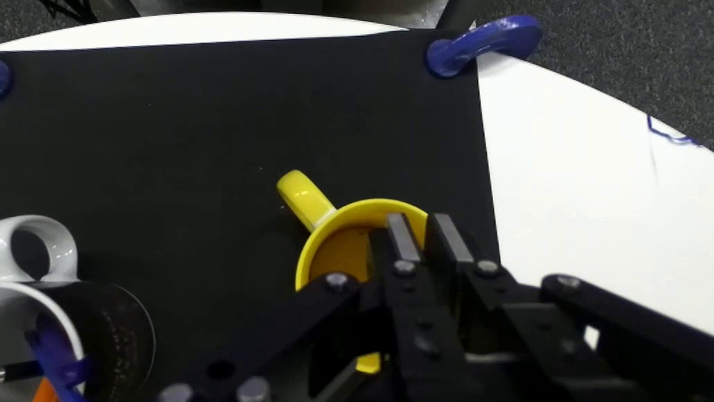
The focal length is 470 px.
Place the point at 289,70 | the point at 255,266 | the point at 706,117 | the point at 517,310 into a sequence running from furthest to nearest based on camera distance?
the point at 706,117 > the point at 289,70 > the point at 255,266 > the point at 517,310

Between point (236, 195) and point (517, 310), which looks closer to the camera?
point (517, 310)

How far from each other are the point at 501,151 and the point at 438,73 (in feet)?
0.236

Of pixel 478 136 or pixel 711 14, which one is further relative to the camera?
pixel 711 14

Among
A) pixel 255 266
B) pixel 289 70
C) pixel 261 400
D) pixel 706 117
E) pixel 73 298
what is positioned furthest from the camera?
pixel 706 117

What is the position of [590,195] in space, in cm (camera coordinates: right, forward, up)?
(16.4, 34.6, 0.4)

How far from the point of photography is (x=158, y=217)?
31.7 centimetres

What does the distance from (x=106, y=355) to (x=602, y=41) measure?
4.168ft

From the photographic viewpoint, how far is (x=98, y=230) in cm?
31.2

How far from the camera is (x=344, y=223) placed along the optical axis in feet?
0.819

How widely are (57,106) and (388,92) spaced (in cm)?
23.7

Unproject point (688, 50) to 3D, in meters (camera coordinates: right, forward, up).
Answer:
(0.794, 1.190, 0.364)

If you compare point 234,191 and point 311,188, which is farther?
point 234,191

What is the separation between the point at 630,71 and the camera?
1.171 m

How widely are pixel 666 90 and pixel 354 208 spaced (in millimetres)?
1217

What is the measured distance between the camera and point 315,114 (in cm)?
33.8

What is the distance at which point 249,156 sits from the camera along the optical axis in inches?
12.95

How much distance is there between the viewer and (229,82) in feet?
1.103

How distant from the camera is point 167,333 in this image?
305 millimetres

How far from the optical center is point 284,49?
34.3 centimetres

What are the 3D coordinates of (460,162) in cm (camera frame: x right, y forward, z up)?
(7.2, 34.1, 2.7)

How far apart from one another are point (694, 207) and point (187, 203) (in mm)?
355

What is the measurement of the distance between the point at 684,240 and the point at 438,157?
0.179 metres
